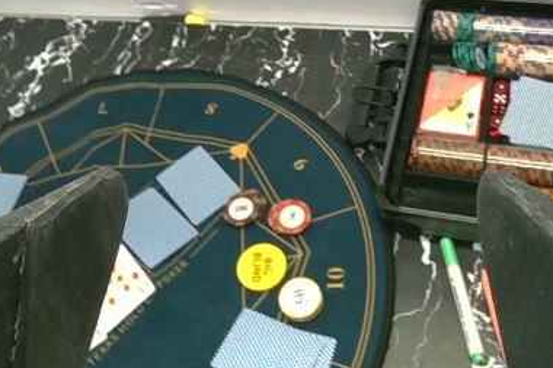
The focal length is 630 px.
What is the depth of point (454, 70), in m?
0.743
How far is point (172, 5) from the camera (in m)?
0.921
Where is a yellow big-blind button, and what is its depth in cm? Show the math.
Position in the image: (262, 261)
Edges: (236, 267), (285, 267)
Span in the image = 285 - 236 = 49 px
Actual span ≈ 5.1 cm
Distance = focal length * actual span / span in the image = 630 * 5.1 / 49 = 65.6 cm
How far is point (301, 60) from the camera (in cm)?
82.8
